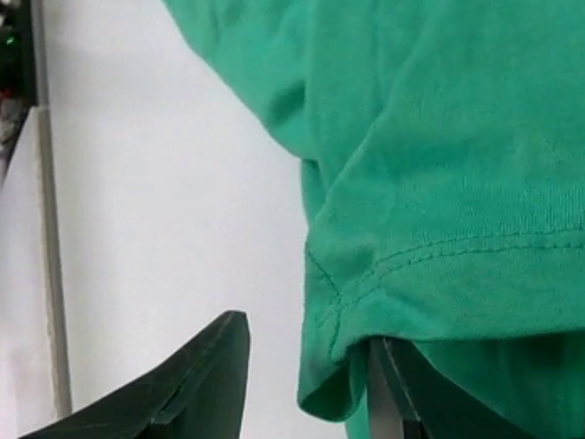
Prompt: Which one is more distant from the lens: pixel [466, 327] or pixel [372, 186]?
Response: Pixel [372, 186]

Prompt: From the camera's point of view, is pixel [158, 62] or pixel [488, 163] farther away?
Response: Pixel [158, 62]

Prompt: I need to know which is nearer the camera, pixel [508, 138] or pixel [106, 290].
Response: Pixel [508, 138]

Prompt: camera to pixel [237, 166] distance pls
Use cm.
Response: About 29.3 cm

